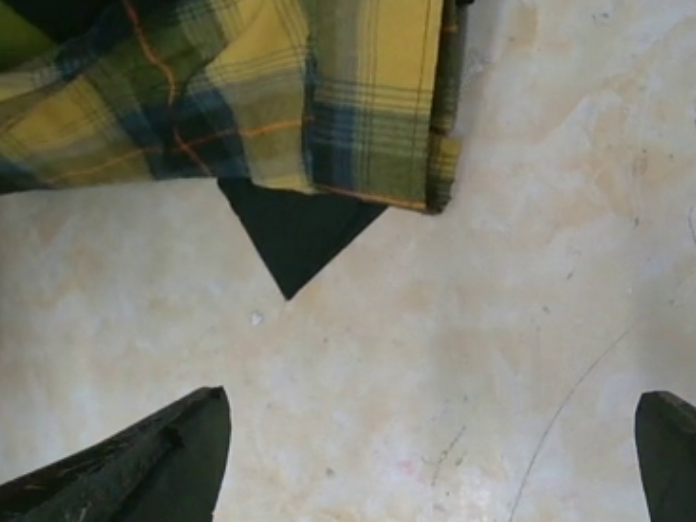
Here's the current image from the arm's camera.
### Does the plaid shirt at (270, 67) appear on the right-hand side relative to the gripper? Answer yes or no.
No

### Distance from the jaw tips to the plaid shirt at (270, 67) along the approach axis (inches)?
8.7 inches

